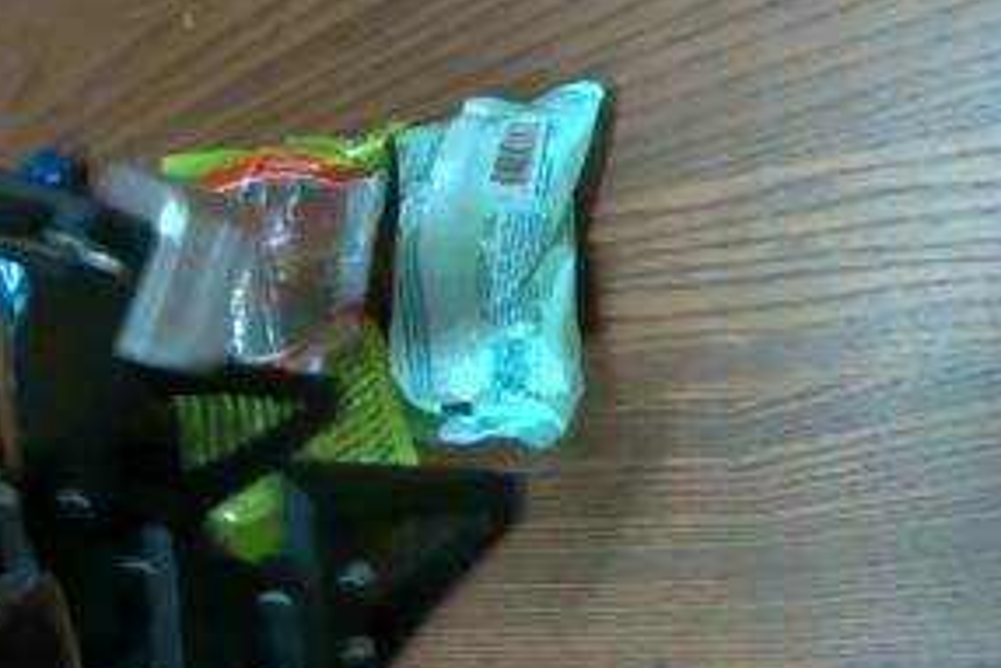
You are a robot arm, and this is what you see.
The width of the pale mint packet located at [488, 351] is 0.061 meters.
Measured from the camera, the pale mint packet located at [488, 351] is 0.379 meters away.
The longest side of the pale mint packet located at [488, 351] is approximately 0.115 meters.
